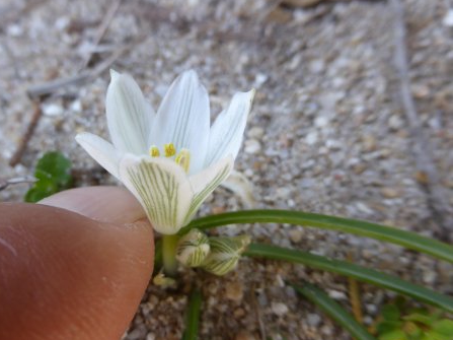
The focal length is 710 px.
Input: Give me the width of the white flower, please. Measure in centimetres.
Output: 1.8 centimetres
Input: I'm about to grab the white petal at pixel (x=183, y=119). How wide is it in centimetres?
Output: 0.6 centimetres
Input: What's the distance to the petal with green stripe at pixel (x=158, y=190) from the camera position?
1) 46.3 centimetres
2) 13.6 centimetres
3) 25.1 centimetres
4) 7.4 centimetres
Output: 4
